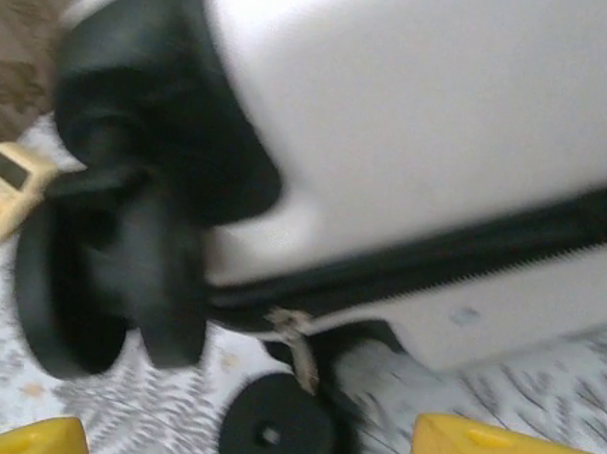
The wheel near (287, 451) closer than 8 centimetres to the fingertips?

No.

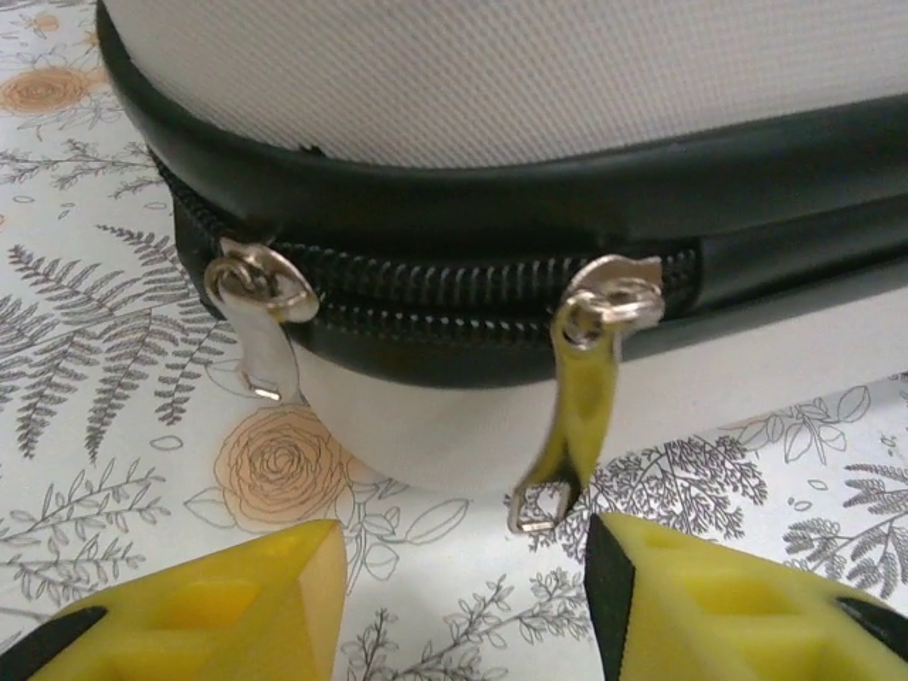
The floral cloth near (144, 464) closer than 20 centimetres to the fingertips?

Yes.

